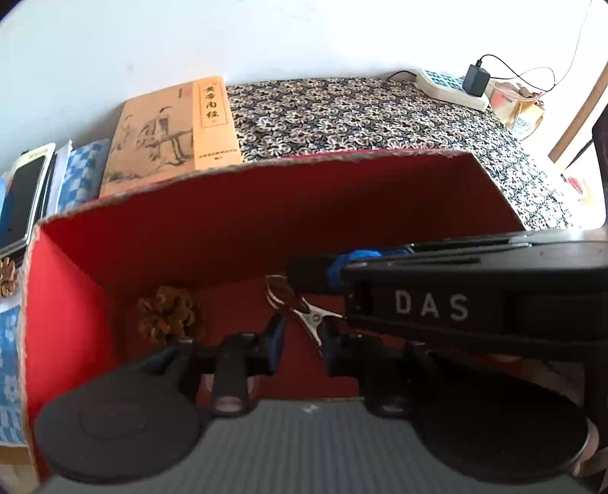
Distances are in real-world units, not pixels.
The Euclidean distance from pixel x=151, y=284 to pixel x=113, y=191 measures 157 millimetres.
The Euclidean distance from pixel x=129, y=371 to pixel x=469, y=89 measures 663 millimetres.
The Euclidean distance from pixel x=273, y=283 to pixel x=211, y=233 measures 79 millimetres.
